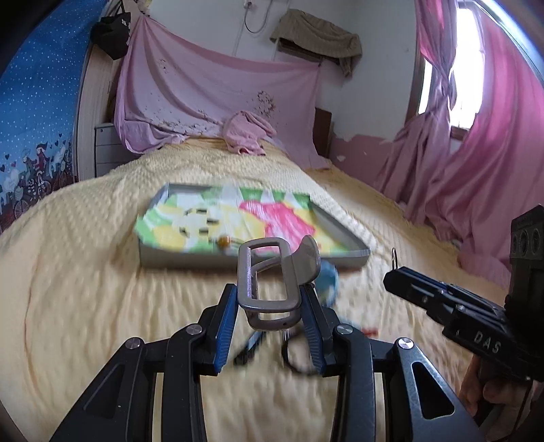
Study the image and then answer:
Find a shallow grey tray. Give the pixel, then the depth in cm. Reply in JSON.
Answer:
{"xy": [190, 262], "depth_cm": 22.1}

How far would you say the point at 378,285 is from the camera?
28.7cm

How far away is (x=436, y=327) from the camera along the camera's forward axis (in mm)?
233

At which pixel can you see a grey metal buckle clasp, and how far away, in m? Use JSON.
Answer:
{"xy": [269, 282], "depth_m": 0.249}

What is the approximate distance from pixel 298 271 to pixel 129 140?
1404 mm

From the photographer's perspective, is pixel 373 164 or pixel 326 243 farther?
pixel 373 164

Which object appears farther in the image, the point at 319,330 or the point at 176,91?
the point at 176,91

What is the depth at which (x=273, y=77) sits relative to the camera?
4.575ft

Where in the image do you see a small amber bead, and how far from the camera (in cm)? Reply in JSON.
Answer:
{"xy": [223, 241], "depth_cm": 26.8}

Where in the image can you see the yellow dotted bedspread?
(85, 289)

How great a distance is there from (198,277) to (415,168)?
45.24 inches

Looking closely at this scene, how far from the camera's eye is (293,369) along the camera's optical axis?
0.525 feet

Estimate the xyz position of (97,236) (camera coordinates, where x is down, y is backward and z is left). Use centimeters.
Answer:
(-0.1, -22.4, 24.4)

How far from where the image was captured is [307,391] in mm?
141

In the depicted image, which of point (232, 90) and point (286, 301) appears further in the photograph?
point (232, 90)

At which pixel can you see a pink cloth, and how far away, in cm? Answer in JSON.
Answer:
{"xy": [247, 134], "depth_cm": 116.1}

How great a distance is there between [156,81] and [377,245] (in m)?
1.682

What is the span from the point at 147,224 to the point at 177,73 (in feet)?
5.241

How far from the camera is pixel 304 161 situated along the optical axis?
150.2 centimetres

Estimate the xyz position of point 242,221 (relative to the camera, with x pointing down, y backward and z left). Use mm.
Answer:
(-28, -382, 48)

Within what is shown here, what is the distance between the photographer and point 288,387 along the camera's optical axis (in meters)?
0.143

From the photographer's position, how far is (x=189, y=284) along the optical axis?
0.211 meters
